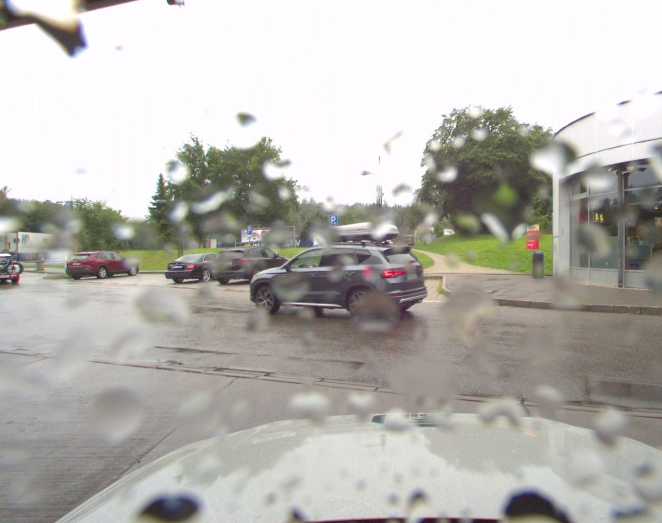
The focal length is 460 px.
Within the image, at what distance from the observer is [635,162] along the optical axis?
12.1 m

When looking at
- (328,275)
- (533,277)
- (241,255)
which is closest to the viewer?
(328,275)

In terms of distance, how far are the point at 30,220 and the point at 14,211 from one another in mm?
7866

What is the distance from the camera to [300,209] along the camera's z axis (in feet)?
189

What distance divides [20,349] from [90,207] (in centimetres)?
7639

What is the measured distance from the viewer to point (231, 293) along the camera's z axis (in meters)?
16.9

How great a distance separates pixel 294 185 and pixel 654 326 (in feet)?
167

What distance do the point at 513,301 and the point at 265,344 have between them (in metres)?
6.16

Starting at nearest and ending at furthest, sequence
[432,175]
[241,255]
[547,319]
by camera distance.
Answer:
[547,319]
[241,255]
[432,175]

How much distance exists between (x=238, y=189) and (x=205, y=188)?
13.0 ft

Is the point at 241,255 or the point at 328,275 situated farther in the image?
the point at 241,255

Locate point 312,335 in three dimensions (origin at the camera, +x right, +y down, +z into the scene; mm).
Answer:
(-249, 1227, 8010)

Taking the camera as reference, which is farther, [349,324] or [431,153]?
[431,153]

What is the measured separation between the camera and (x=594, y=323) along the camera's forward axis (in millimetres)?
7867

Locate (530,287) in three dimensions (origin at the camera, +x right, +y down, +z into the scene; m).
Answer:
(6.02, 0.79, 13.05)

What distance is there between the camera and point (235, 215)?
65311 mm

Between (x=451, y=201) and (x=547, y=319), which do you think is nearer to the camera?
(x=547, y=319)

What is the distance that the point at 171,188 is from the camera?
55.9 m

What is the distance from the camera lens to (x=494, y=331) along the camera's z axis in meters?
7.64

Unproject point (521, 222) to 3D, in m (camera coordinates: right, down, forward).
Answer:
(16.91, -3.35, 38.26)

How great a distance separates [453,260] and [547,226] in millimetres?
15059

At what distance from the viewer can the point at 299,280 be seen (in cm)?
1033

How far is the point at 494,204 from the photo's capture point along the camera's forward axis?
46.3 metres
